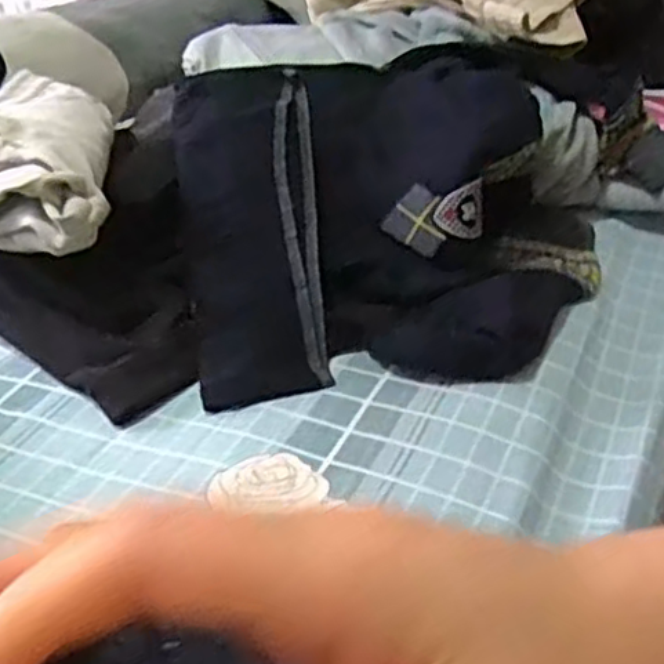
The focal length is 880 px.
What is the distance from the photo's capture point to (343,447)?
66.6 centimetres

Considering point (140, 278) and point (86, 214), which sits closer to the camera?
point (86, 214)

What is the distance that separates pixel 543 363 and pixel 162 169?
40.0 centimetres

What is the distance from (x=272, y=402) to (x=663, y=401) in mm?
319

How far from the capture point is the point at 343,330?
0.764 m

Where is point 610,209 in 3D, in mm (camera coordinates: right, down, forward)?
(298, -132, 931)

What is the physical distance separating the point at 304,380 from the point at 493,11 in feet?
1.553

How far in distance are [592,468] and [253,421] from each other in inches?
10.33

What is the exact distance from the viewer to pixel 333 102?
0.854 m

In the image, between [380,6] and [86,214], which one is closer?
[86,214]

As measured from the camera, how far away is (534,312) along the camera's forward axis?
2.471ft

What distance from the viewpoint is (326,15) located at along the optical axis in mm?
1009

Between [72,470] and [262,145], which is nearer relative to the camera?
[72,470]

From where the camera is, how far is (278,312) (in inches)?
29.23

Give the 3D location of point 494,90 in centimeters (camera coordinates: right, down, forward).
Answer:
(15.5, -23.0, 82.8)

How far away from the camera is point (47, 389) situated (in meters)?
0.743

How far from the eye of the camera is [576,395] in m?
0.721

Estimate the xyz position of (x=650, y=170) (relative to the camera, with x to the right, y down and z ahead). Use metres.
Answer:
(0.335, -0.170, 0.915)

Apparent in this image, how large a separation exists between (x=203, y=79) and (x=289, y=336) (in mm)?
313

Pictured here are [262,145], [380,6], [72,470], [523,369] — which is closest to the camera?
[72,470]

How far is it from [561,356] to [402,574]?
0.611 m

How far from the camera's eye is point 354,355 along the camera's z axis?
758 millimetres

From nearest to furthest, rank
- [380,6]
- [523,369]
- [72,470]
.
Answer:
1. [72,470]
2. [523,369]
3. [380,6]
